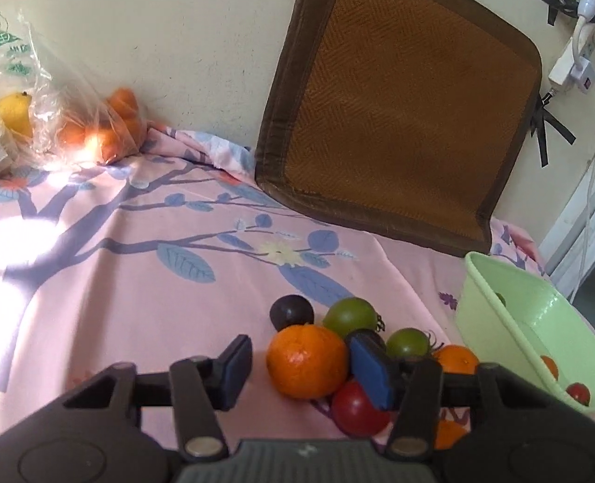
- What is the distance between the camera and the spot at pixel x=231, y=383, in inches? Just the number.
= 4.1
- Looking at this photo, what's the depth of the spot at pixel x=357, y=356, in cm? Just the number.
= 13.0
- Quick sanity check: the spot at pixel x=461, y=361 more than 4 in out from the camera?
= Yes.
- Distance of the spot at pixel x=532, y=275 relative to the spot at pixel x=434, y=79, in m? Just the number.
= 0.252
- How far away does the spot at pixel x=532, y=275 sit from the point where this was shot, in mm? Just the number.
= 292
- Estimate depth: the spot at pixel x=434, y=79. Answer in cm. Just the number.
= 36.5
